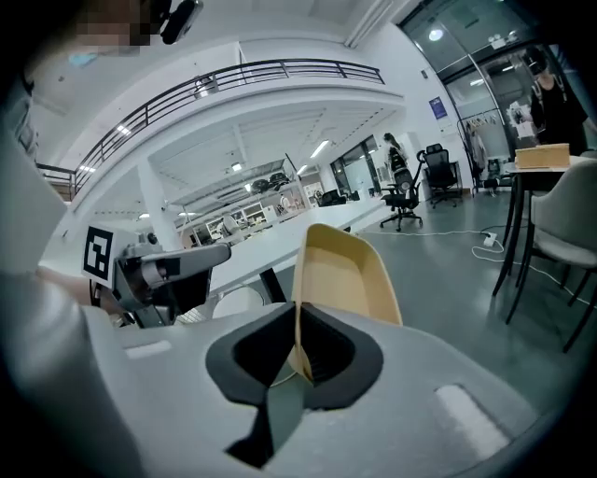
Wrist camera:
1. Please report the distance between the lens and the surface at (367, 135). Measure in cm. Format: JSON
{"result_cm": 382.6}
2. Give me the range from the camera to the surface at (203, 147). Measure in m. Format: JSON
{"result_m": 2.211}
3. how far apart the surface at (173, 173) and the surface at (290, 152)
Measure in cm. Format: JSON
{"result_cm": 331.1}
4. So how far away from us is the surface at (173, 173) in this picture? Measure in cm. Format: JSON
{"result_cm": 243.3}
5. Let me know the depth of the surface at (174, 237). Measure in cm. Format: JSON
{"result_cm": 162.2}
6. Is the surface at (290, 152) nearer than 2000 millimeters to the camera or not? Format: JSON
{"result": false}
